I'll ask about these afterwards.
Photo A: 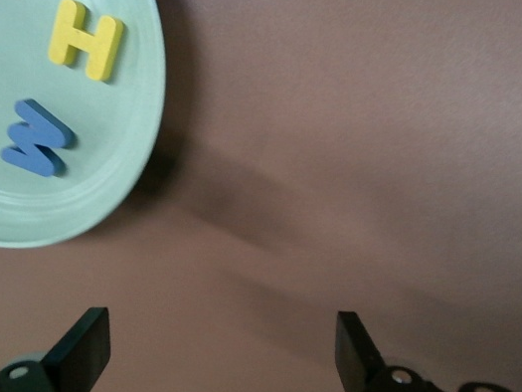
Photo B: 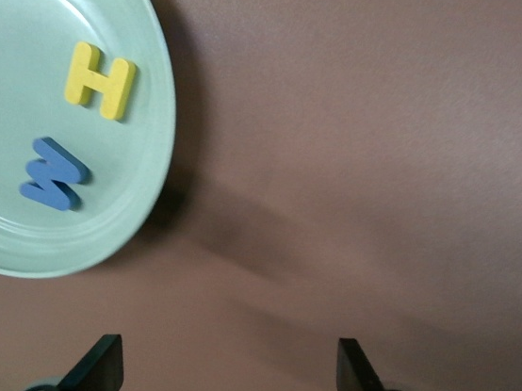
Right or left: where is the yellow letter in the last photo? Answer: left
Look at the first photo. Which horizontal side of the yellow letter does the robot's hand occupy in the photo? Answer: right
